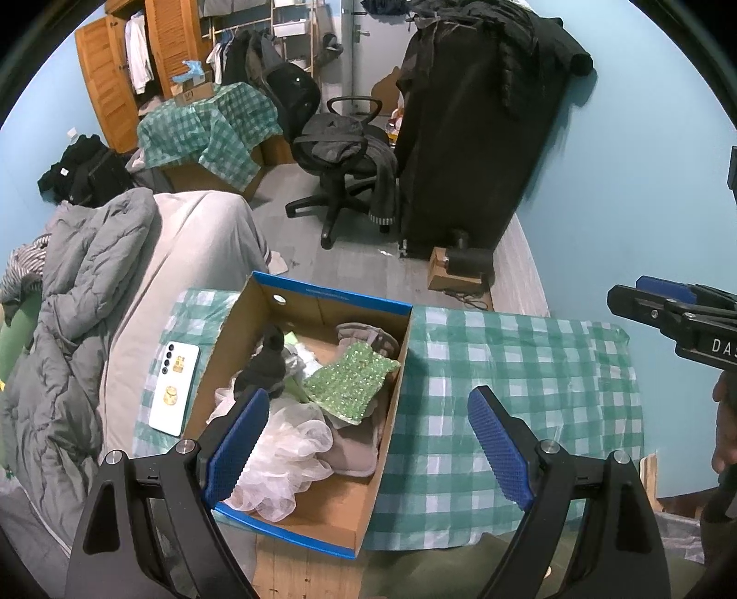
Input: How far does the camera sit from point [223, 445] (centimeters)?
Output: 7 centimeters
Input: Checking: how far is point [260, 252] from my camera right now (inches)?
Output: 47 inches
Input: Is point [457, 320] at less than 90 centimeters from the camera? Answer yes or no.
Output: yes
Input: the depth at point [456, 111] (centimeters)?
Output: 69 centimeters
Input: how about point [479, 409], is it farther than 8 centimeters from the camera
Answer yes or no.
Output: yes
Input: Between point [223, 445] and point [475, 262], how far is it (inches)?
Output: 48 inches
